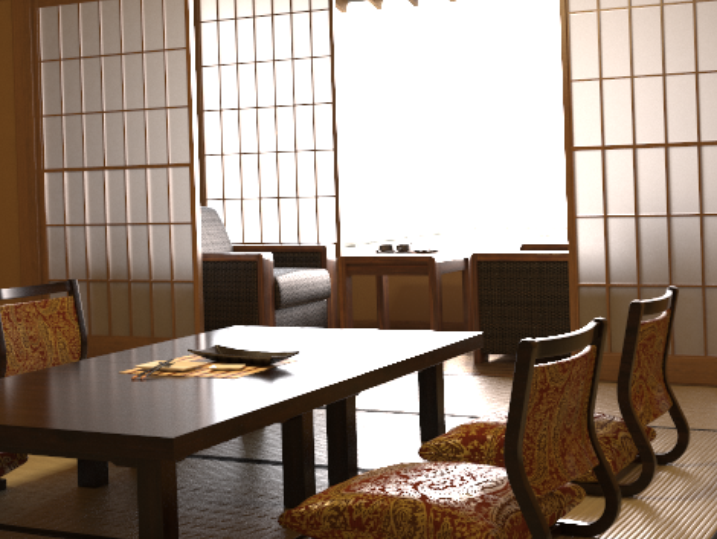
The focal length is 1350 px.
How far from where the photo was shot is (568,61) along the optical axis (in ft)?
19.4

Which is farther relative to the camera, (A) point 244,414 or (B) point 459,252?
(B) point 459,252

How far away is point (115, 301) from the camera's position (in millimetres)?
10105

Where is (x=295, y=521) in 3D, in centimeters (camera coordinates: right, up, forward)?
(-16, -60, 330)

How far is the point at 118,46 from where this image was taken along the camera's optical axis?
1067 centimetres

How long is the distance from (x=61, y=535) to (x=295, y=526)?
0.68 meters

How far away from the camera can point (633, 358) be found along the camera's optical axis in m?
3.83

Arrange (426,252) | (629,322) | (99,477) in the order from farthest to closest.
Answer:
(426,252) → (99,477) → (629,322)

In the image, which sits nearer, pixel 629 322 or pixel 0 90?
pixel 629 322

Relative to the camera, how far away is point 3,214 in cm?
727

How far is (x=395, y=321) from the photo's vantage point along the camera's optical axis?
8171 mm

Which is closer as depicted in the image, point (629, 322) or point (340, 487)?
point (340, 487)

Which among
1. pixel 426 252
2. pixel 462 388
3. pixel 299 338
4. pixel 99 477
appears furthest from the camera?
pixel 426 252

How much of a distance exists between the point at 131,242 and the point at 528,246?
12.2 feet

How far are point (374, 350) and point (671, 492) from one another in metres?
1.01

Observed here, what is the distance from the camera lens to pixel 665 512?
12.2ft

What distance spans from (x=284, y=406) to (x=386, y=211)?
37.4ft

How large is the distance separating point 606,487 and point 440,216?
1118 centimetres

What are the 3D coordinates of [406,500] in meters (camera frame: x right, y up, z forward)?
(0.11, -0.54, 3.23)

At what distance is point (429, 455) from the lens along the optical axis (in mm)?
4060

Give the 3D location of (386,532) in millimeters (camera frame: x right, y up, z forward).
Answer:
(62, -607, 3204)

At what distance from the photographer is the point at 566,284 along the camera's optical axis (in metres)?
6.34

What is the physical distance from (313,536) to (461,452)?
84 centimetres
